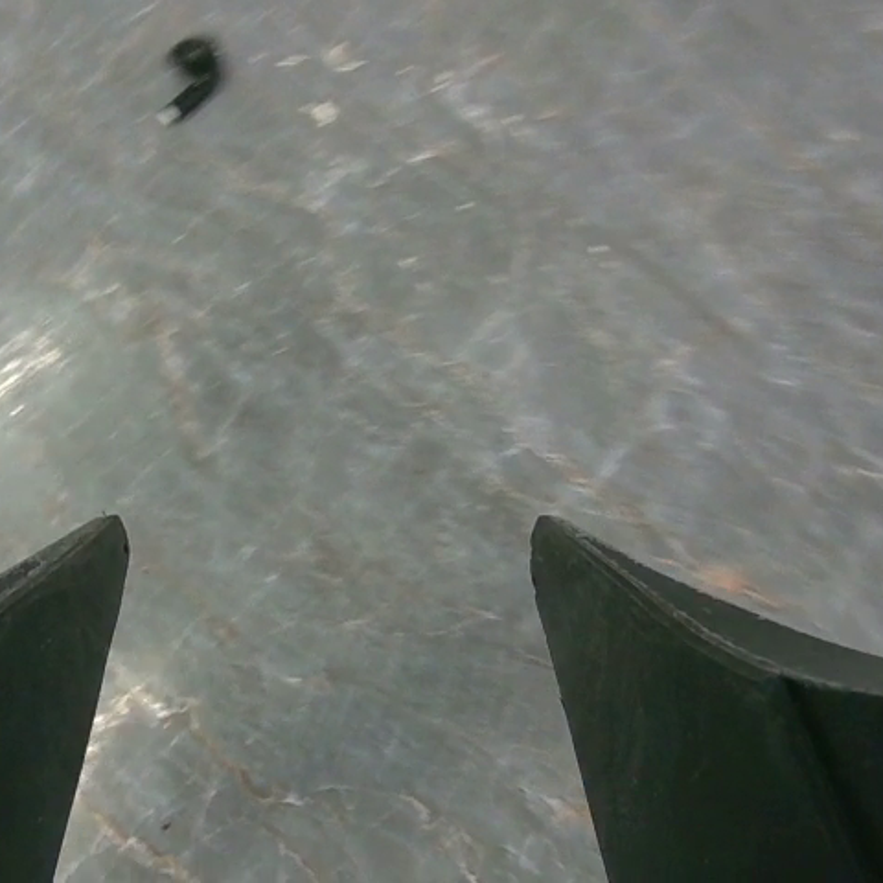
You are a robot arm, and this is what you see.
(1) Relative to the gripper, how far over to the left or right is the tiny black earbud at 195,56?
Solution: 4.8 centimetres left
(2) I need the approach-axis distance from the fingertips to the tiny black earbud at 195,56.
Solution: 19.4 centimetres
